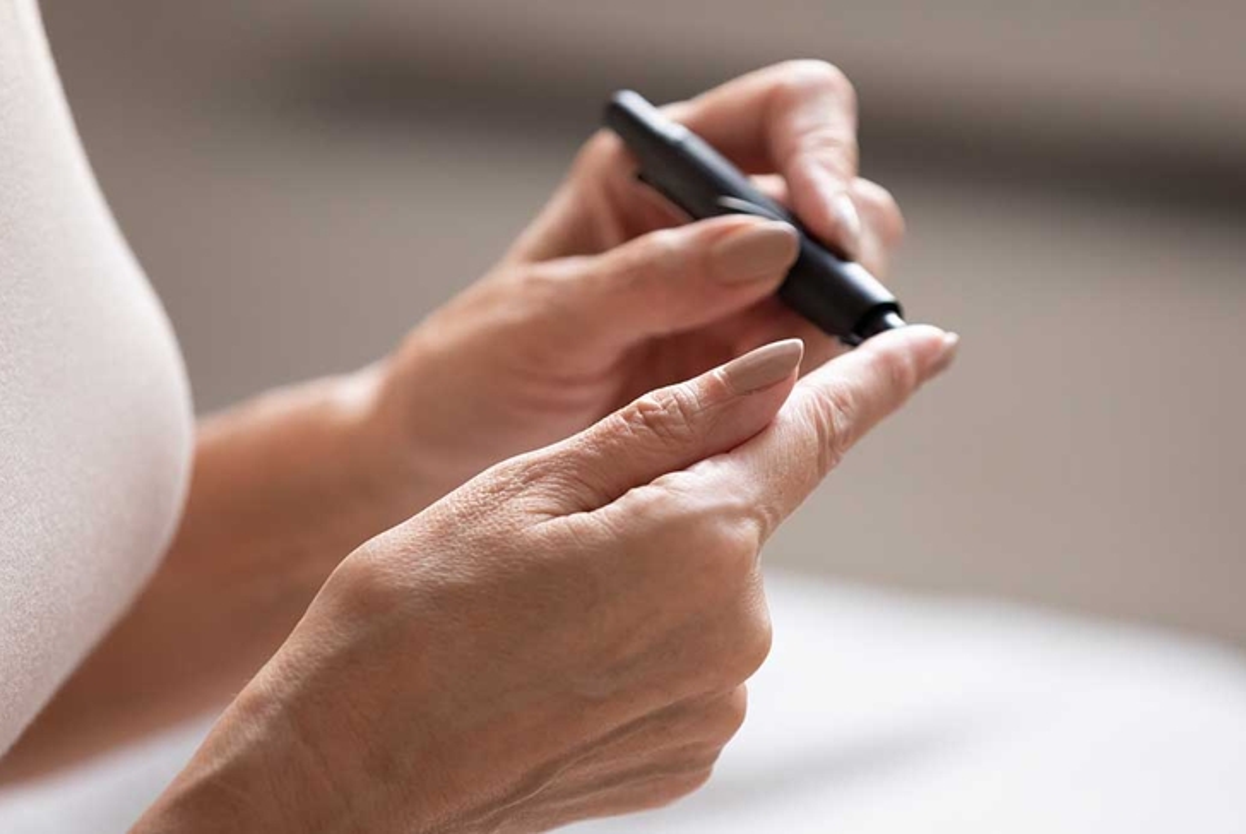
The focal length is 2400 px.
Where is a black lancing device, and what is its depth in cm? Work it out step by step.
Position in the image: (736, 194)
Endpoints: (610, 101), (894, 327)
Span in the image = sqrt((894 - 610)^2 + (327 - 101)^2) = 363 px
Actual span ≈ 9.0 cm
Distance = focal length * actual span / span in the image = 2400 * 9.0 / 363 = 59.5 cm
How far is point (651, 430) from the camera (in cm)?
46.4
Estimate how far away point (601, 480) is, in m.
0.463
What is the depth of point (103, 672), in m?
0.666
